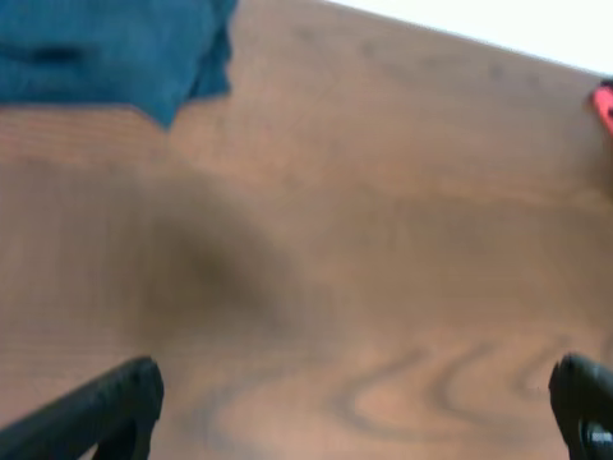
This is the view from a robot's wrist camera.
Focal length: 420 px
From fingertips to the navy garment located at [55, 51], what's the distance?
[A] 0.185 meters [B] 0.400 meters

B

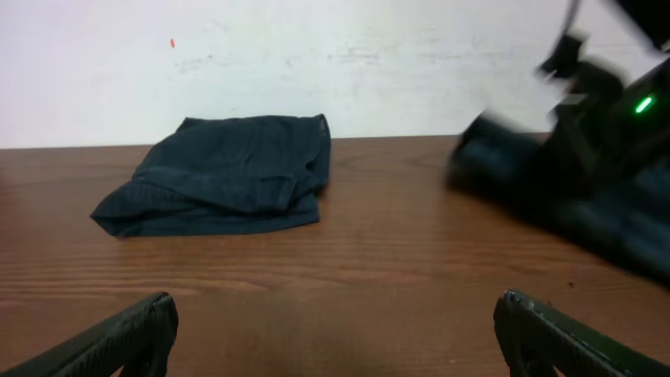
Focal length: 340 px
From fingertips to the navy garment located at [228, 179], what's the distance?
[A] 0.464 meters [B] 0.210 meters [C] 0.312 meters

C

